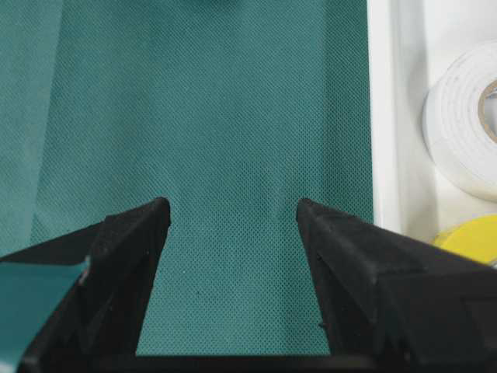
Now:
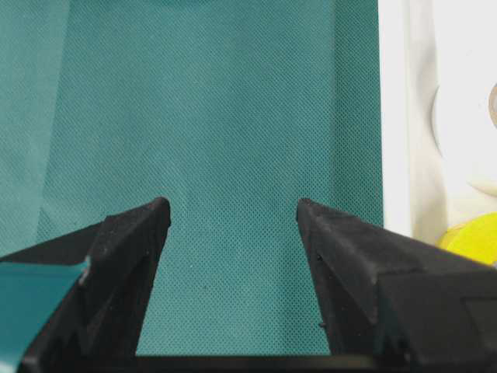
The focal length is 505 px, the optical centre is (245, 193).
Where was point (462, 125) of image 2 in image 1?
[452, 130]
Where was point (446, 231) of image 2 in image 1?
[438, 235]
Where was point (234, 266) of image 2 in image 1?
[227, 271]
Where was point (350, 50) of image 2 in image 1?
[341, 56]
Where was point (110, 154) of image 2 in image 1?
[103, 160]
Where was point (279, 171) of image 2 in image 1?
[272, 176]
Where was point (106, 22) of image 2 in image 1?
[98, 30]
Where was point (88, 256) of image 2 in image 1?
on the gripper
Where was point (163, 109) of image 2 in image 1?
[155, 116]
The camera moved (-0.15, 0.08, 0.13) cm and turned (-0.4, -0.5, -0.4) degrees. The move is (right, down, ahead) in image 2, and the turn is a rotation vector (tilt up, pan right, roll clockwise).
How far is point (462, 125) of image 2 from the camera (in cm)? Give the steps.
Match in image 1: (452, 130)
Lens distortion: small
Corrected for the turn = (452, 130) rotated by (0.4, 0.5, 0.4) degrees = (458, 128)
Shift in x = 458 − 462 = -4 px, too small to triangulate
Depth ≈ 23.0 cm
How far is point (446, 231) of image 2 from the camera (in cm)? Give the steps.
Match in image 1: (438, 235)
Lens distortion: small
Corrected for the turn = (438, 235) rotated by (0.4, 0.5, 0.4) degrees = (443, 233)
Shift in x = 443 − 446 = -3 px, too small to triangulate
Depth ≈ 23.5 cm
